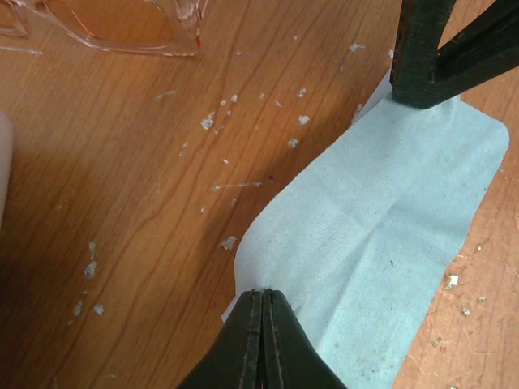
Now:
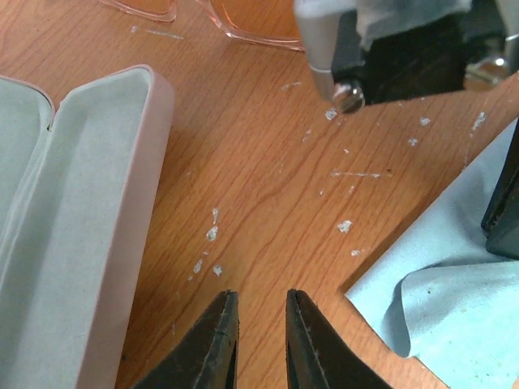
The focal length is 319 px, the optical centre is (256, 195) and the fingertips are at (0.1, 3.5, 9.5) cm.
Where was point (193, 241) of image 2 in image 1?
[70, 282]
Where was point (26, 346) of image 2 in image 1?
out of view
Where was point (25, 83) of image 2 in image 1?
out of view
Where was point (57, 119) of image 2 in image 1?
out of view
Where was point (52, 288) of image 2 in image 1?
out of view
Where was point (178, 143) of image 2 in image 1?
[46, 174]
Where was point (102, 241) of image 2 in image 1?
out of view
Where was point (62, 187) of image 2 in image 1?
out of view
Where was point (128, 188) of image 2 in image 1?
out of view
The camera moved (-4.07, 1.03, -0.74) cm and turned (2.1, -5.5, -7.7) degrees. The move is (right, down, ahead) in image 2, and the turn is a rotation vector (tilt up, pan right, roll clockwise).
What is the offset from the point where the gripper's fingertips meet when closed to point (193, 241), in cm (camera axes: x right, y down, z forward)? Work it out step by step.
In image 1: (70, 282)
Lens distortion: small
With the camera's turn undone = (70, 282) rotated by (-2.1, 5.5, 7.7) degrees = (97, 267)
Parallax in x = 97 − 193 = -96 px
Pixels from centre = 97 − 256 = -159 px
Depth = (focal length × move right − pixels from centre × move ahead) / parallax = (319 × (-4.07) − (-159) × (-0.74)) / (-96) = (-1298.33 − 117.66) / (-96) = -1415.99 / (-96) = 14.7 cm
Right of the camera = (x − centre x) × depth / focal length = (193 − 256) × 14.7 / 319 = -2.9 cm
Down from the camera = (y − centre y) × depth / focal length = (241 − 195) × 14.7 / 319 = 2.1 cm
From the fingertips = (right, down, depth) − fingertips = (-2.9, 2.1, 14.7) − (0.1, 3.5, 9.5) = (-3.0, -1.4, 5.2) cm
Between the fingers? no
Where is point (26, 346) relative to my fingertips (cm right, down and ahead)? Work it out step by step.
In image 1: out of view, so can't triangulate
Depth by eye ≈ 13.1 cm
Right of the camera ≈ -9.6 cm
Down from the camera ≈ 6.3 cm
From the fingertips = (right, down, depth) − fingertips = (-9.6, 6.3, 13.1) − (0.1, 3.5, 9.5) = (-9.7, 2.8, 3.6) cm
Between the fingers? no
